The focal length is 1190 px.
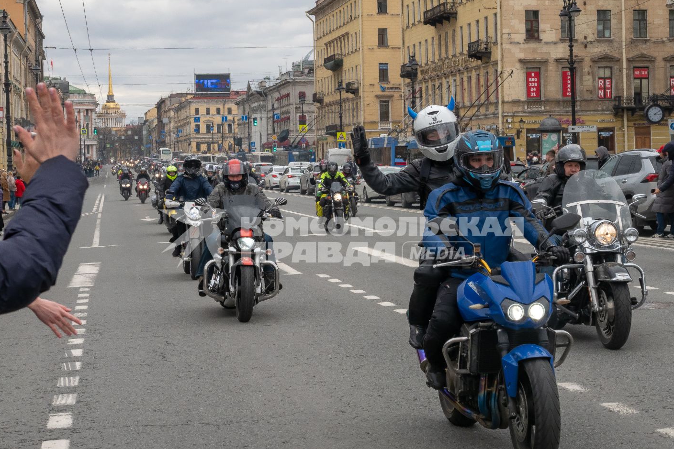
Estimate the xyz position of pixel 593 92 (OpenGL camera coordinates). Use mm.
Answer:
(14246, 7341, -66071)

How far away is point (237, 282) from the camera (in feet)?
38.7

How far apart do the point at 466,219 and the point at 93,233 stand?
24357mm

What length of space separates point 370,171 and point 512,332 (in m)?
1.86

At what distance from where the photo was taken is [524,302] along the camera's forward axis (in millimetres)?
5575

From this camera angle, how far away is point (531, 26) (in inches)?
2611

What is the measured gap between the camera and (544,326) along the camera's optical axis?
223 inches

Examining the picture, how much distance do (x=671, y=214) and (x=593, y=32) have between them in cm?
4624

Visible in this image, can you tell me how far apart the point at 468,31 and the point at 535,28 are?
661 centimetres

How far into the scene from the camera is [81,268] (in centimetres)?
1892

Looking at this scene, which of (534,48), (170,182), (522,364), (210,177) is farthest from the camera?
(534,48)

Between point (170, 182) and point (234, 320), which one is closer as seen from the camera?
point (234, 320)

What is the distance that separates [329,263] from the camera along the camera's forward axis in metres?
18.5

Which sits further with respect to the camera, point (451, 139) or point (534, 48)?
point (534, 48)

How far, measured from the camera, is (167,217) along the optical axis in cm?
2467

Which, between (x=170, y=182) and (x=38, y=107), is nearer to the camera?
(x=38, y=107)

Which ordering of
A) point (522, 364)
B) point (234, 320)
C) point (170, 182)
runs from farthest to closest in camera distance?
1. point (170, 182)
2. point (234, 320)
3. point (522, 364)

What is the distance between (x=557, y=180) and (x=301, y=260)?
9.20 meters

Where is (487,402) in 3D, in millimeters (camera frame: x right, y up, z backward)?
(744, -883, -5874)

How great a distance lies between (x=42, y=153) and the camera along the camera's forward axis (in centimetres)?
265

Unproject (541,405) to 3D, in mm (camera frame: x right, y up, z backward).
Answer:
(918, -812, -5315)

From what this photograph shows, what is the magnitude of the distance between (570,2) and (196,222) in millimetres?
28993

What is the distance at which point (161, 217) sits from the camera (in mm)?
30938
